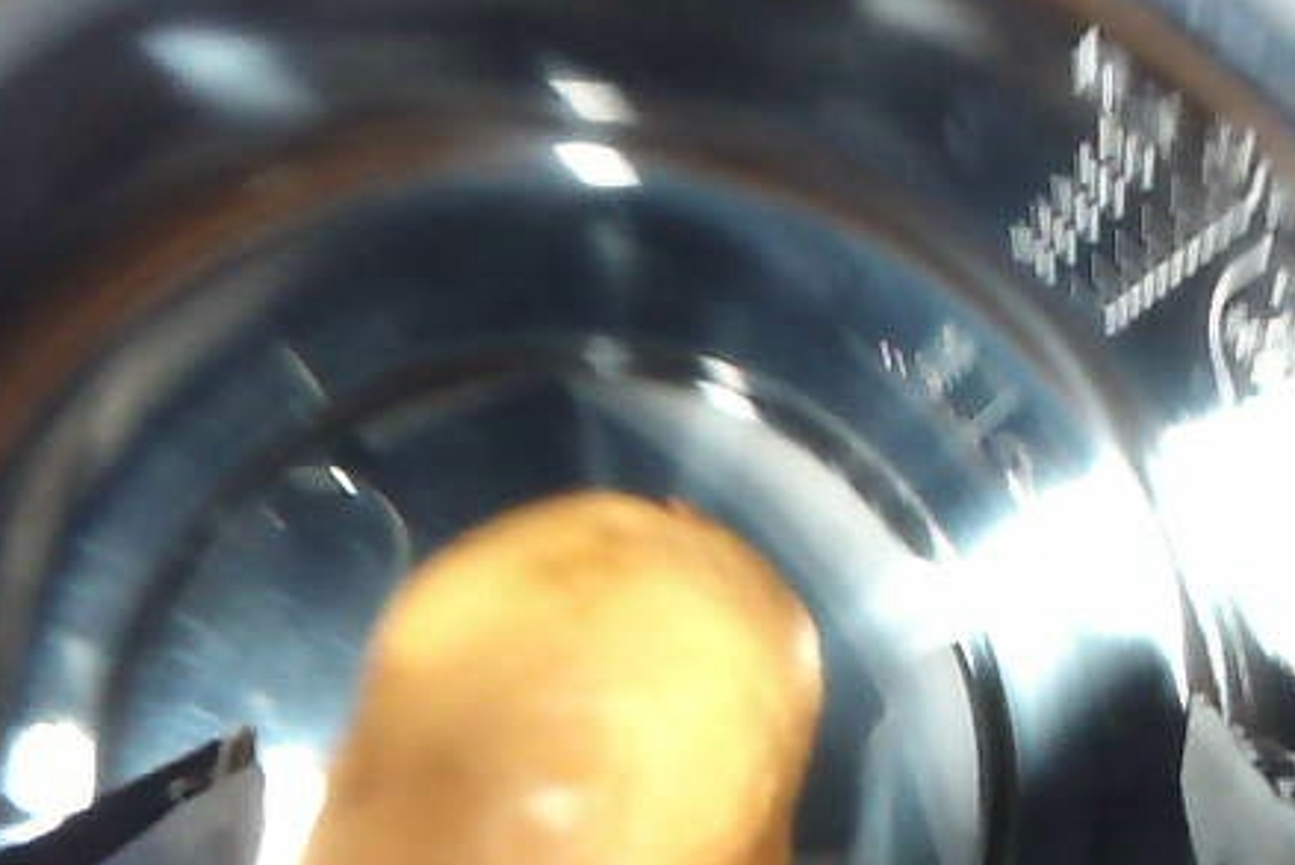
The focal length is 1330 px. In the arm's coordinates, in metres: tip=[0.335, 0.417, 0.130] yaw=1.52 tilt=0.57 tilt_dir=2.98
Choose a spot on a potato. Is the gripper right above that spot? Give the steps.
Potato: at (544, 839)
Going straight down, the gripper lands at: (727, 766)
Error right in the image: about -0.020 m
Error up in the image: about -0.008 m
Image right, in the arm's axes = (cos(yaw), sin(yaw)) = (cos(1.52), sin(1.52)) = (0.051, 0.999)
Image up, in the arm's axes = (-sin(yaw), cos(yaw)) = (-0.999, 0.051)
Move = error right * image right + error up * image up = -0.020 * (0.051, 0.999) + (-0.008) * (-0.999, 0.051) = (0.007, -0.020) m
Target = tip + move = (0.335, 0.417) + (0.007, -0.020) = (0.342, 0.397) m
Distance to move = sqrt(0.007^2 + (-0.020)^2) = 0.021 m
Lined up (within 0.02 m)? 0.021 >= 0.02, so no
